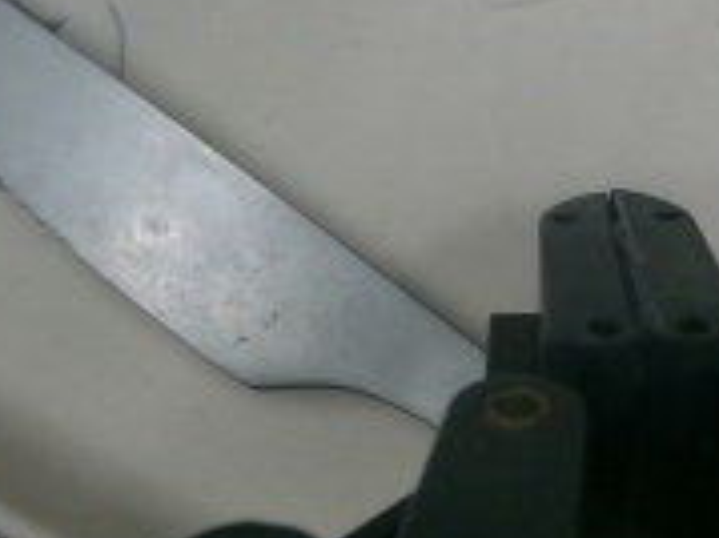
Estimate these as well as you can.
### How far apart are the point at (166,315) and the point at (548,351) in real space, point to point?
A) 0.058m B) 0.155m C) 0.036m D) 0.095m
A)

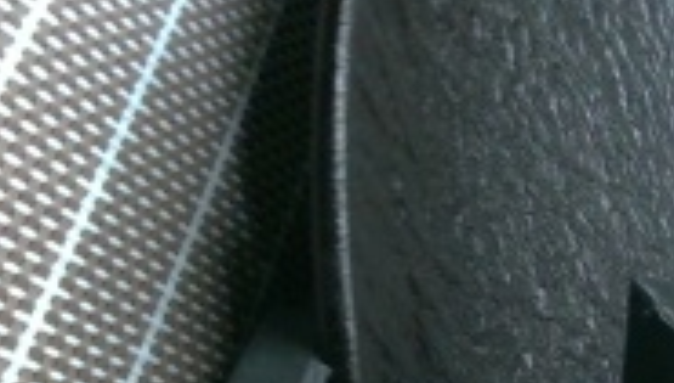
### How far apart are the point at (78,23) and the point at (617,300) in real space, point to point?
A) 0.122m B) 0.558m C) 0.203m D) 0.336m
A)

